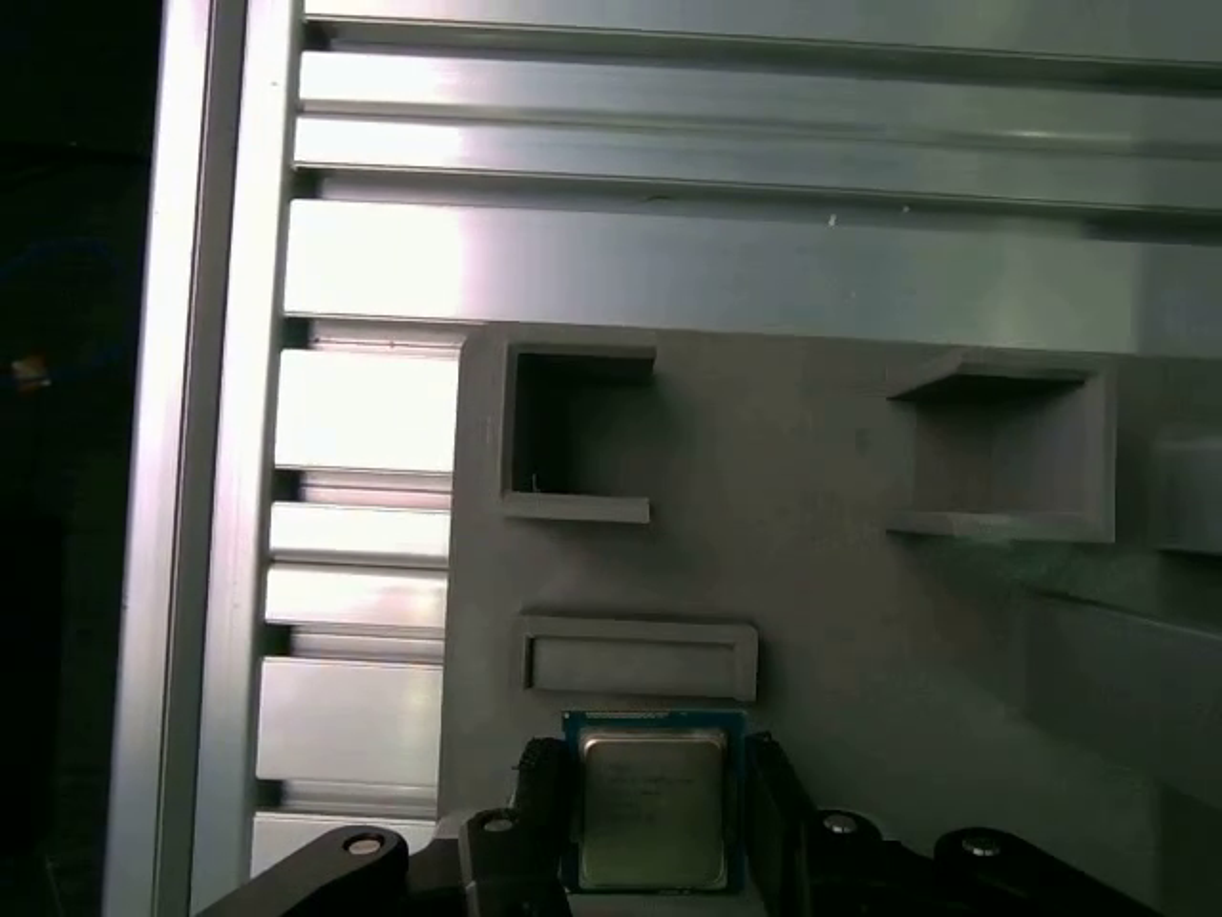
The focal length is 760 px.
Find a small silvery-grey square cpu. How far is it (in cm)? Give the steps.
Pixel: (655, 784)
Endpoints: (583, 809), (722, 809)
Apparent size = 722 - 583 = 139 px
Physical size ≈ 2.7 cm
Distance = focal length · physical size / apparent size = 760 · 2.7 / 139 = 14.8 cm
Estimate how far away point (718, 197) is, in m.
0.20
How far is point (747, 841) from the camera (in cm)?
14.1
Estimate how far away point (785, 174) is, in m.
0.20
